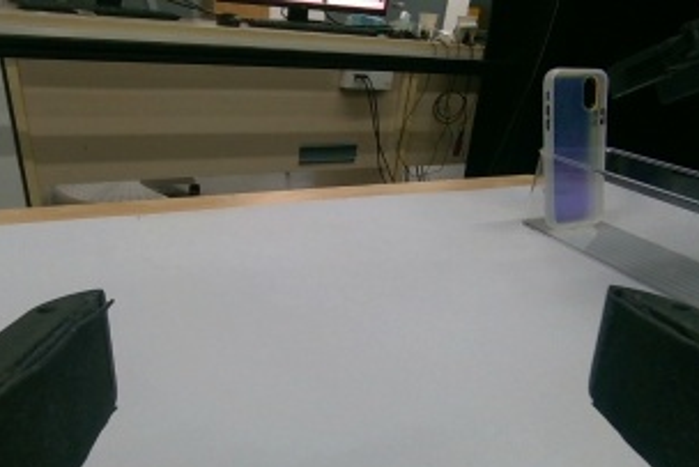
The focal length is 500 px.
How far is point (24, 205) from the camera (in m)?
1.349
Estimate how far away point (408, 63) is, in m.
1.288
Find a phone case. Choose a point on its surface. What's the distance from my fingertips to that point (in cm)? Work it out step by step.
Where the fingertips would meet: at (342, 308), depth ≈ 11.4 cm
Phone case: at (573, 86), depth ≈ 46.5 cm
Forward = object depth - fingertip depth = 46.5 - 11.4 = 35.1 cm
Right of the fingertips ≈ 24.7 cm
Down from the fingertips ≈ -18.5 cm
Total distance = √(forward² + right² + down²) = √(35.1² + 24.7² + (-18.5)²) = 46.7 cm
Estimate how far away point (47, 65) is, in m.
1.249
